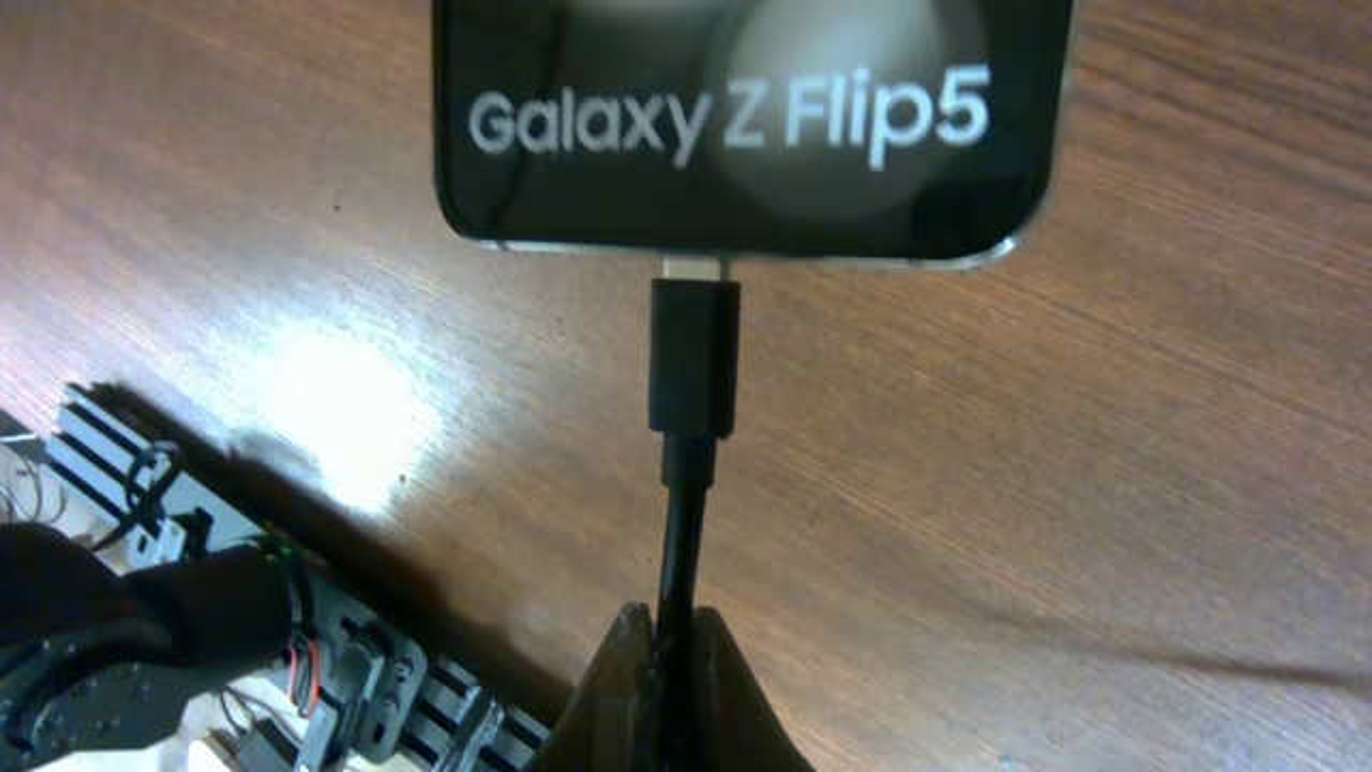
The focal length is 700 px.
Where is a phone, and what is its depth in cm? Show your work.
Pixel: (802, 129)
Edges: (436, 132), (1055, 132)
Size in the image = 1055 - 436 = 619 px
Actual size ~ 6.8 cm
Distance = focal length * actual size / size in the image = 700 * 6.8 / 619 = 7.7 cm
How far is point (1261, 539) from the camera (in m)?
0.240
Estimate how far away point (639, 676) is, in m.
0.071
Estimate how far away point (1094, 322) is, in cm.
25.7
